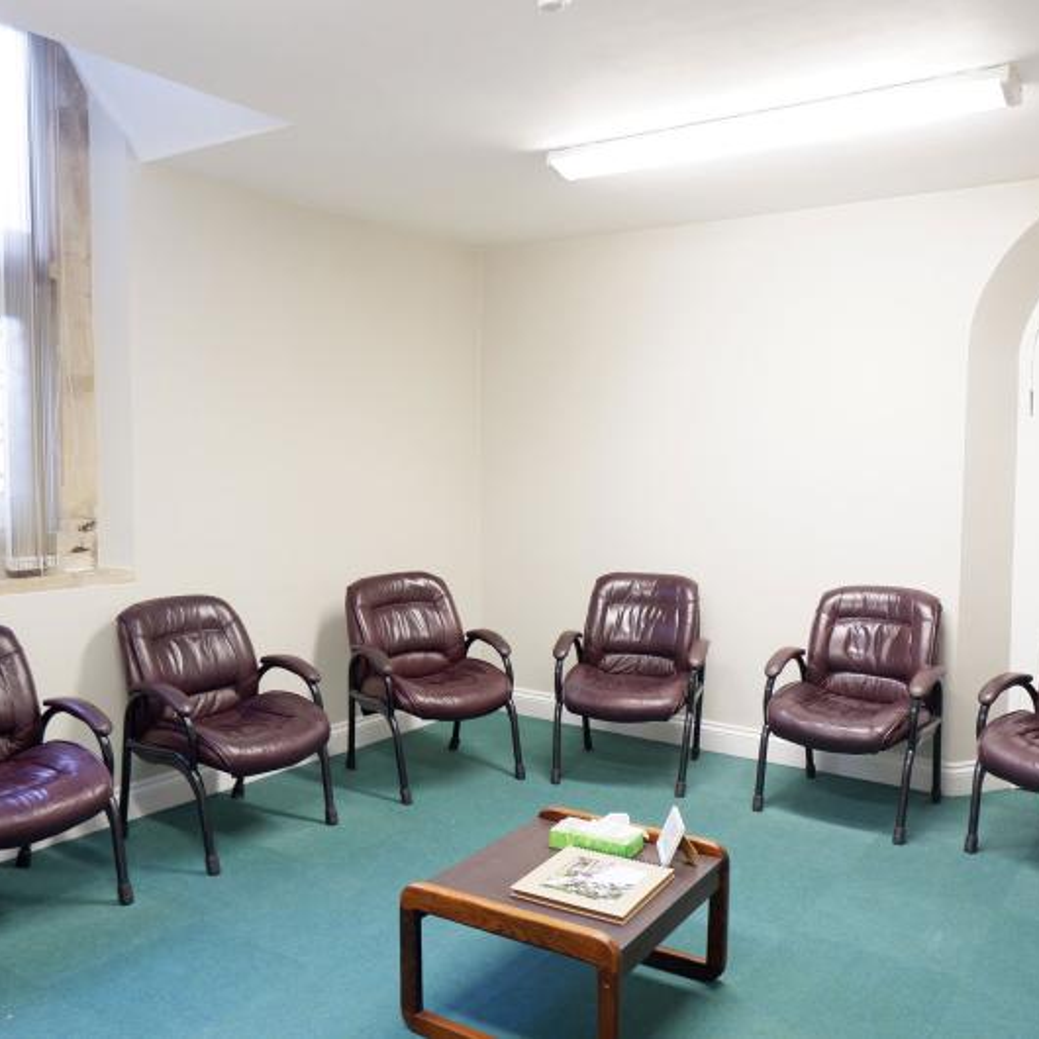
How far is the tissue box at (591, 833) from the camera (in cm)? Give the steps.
Edge pixels: (551, 827), (646, 838)
True size: about 26.4 cm
Size in the image = sqrt((646 - 551)^2 + (838 - 827)^2) = 96 px
Focal length: about 1020 px
Depth = focal length * true size / size in the image = 1020 * 26.4 / 96 = 280.5 cm
